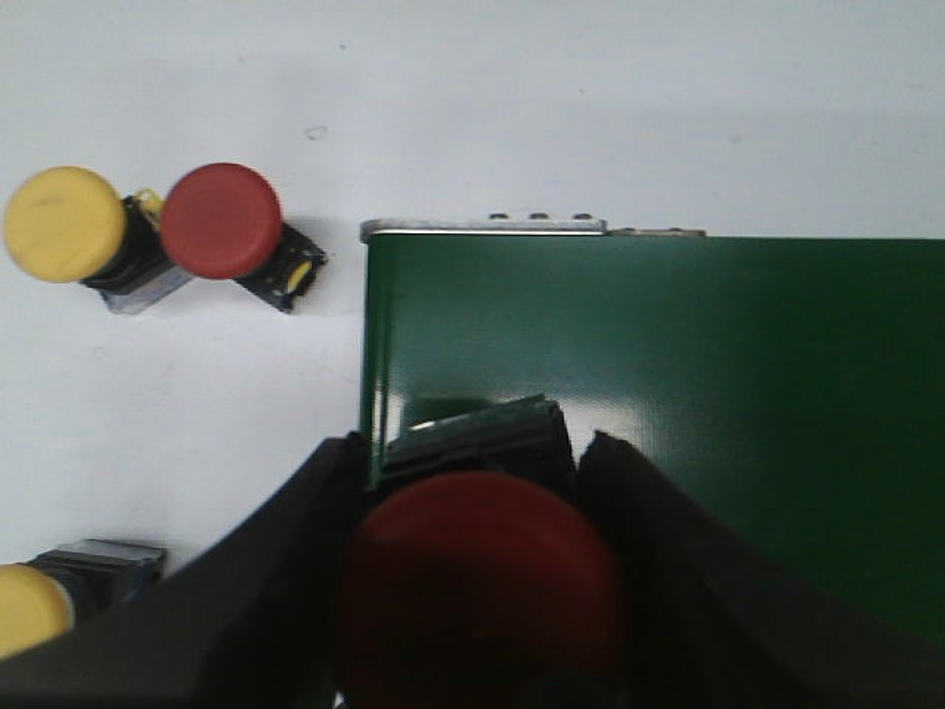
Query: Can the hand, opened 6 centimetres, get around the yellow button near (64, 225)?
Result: Yes.
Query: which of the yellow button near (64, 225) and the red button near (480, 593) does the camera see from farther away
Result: The yellow button.
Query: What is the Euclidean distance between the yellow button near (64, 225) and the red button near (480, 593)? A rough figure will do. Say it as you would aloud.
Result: Twenty centimetres.
